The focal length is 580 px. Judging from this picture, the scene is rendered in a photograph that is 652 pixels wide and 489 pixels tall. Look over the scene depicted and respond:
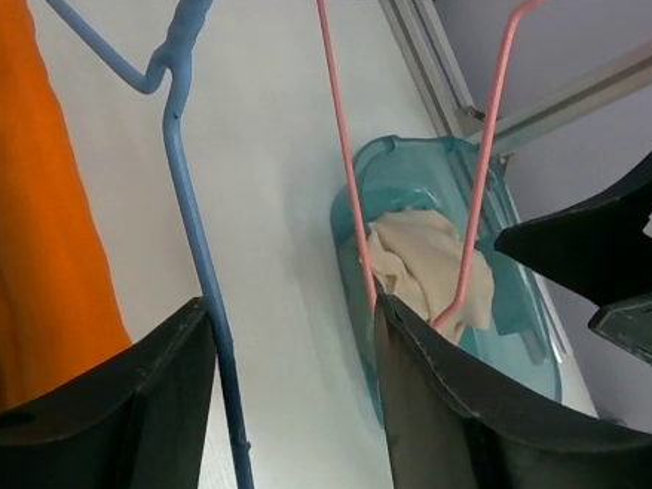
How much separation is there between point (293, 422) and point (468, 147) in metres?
0.388

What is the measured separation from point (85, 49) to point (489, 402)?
0.579 m

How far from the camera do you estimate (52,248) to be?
0.704ft

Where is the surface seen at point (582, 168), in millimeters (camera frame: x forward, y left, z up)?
(840, -363, 108)

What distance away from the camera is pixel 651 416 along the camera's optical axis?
86.4cm

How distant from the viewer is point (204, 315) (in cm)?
12.9

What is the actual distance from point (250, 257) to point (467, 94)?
0.482 m

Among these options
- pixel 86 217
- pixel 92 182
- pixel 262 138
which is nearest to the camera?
pixel 86 217

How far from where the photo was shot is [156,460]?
0.292 ft

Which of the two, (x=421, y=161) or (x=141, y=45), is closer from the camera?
(x=141, y=45)

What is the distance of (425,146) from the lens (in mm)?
685

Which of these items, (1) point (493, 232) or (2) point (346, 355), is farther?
(1) point (493, 232)

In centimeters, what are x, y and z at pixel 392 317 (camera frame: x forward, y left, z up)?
(12.5, -1.4, -1.5)

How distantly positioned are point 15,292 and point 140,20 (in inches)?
18.40

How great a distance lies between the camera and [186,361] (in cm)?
11.0

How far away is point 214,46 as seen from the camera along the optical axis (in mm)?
643

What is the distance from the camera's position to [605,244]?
0.341 m

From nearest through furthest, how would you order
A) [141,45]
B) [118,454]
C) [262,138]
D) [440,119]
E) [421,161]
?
[118,454], [141,45], [262,138], [421,161], [440,119]

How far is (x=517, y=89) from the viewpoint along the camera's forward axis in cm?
88.0

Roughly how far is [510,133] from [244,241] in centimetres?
37.1

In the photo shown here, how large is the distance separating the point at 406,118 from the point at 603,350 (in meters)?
0.454

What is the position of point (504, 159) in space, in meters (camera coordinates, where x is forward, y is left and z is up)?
(0.781, -0.235, 0.113)

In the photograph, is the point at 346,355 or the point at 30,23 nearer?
the point at 30,23
